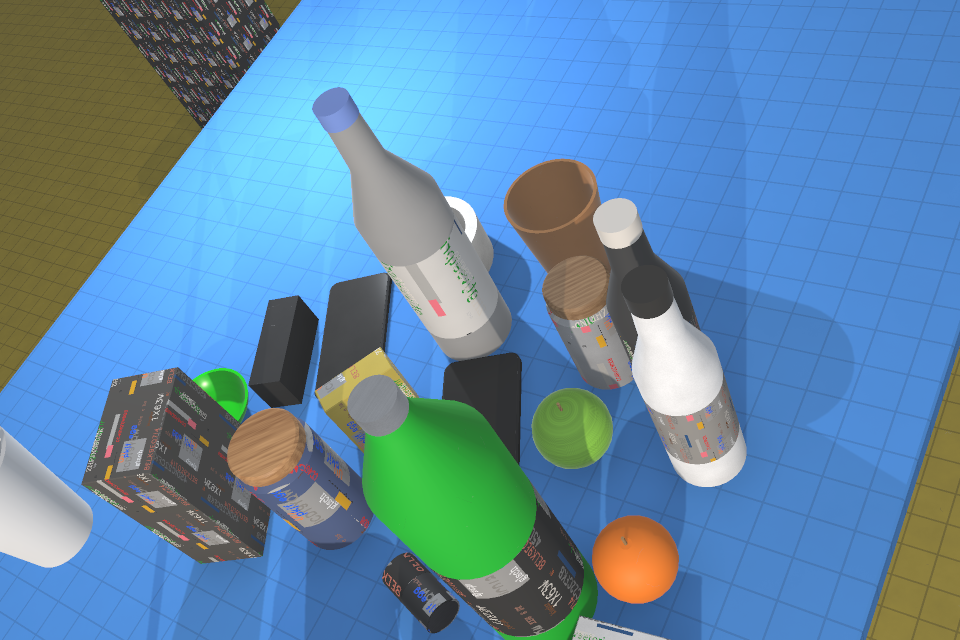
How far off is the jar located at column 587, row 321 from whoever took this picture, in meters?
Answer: roughly 0.775 m
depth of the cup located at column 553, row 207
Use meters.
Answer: roughly 0.924 m
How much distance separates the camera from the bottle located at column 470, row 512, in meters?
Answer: roughly 0.570 m
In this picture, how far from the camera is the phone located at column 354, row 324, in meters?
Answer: roughly 0.999 m
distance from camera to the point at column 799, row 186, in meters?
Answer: roughly 0.910 m
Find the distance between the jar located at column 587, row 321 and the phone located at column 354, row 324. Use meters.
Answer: roughly 0.308 m
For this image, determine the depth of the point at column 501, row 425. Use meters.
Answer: roughly 0.866 m
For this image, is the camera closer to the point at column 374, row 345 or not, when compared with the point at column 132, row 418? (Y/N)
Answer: N
